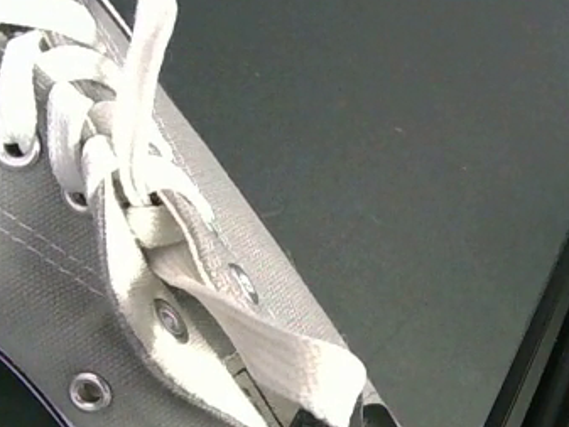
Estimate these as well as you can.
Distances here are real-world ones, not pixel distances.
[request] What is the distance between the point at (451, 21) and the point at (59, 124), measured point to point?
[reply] around 25.3 cm
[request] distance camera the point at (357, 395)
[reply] around 9.1 cm
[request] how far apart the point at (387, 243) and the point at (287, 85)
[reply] around 7.1 cm
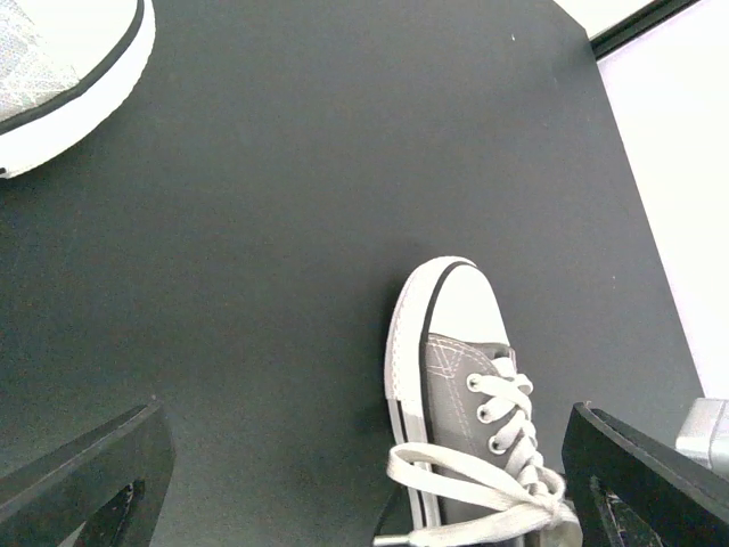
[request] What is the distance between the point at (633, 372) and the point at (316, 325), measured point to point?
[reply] around 42.3 cm
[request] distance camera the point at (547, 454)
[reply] around 33.5 cm
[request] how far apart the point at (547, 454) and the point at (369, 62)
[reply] around 31.8 cm
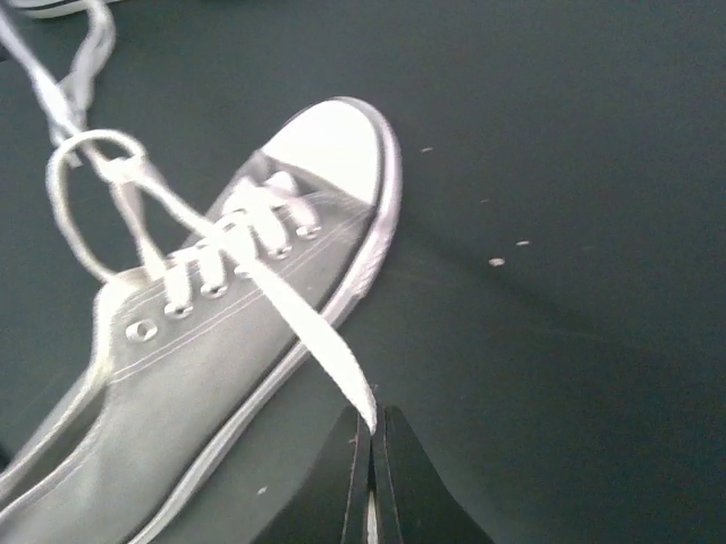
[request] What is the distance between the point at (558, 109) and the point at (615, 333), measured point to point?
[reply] around 13.4 cm
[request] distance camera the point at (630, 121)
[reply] around 25.1 cm
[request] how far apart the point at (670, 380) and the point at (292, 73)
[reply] around 28.0 cm
